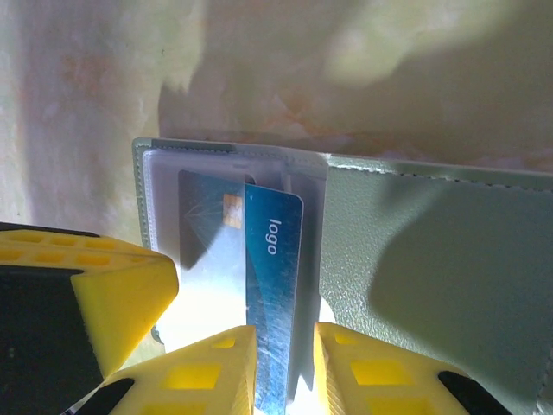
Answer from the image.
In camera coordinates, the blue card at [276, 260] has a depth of one hundred six millimetres.
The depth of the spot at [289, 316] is one hundred eight millimetres.
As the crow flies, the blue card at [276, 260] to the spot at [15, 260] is seventy-eight millimetres.
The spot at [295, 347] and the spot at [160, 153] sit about ninety millimetres from each other.
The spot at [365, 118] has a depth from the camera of ninety-three millimetres.
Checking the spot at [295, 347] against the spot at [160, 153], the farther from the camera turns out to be the spot at [160, 153].
